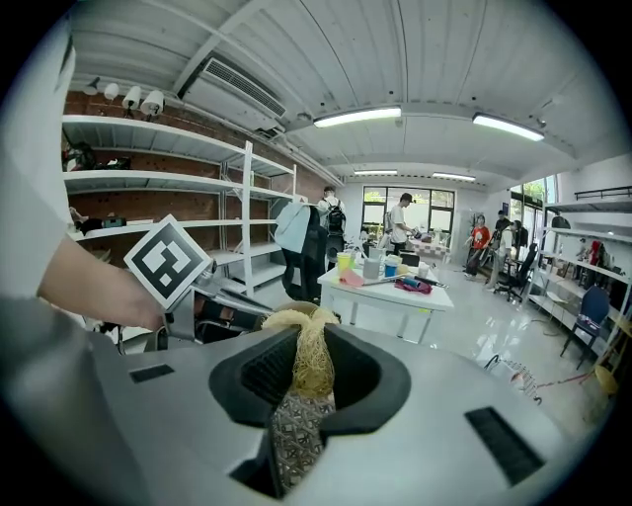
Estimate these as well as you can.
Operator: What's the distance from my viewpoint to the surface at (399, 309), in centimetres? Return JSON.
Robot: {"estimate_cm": 54.7}
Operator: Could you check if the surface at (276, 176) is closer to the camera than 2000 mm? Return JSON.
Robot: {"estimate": false}
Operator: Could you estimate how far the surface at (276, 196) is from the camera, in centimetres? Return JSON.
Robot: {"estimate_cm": 223.2}
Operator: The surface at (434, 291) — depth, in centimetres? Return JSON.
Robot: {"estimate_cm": 56.2}
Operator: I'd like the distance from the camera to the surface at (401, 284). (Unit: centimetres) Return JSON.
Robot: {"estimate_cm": 63.2}
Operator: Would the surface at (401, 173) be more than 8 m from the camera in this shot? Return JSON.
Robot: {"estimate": false}
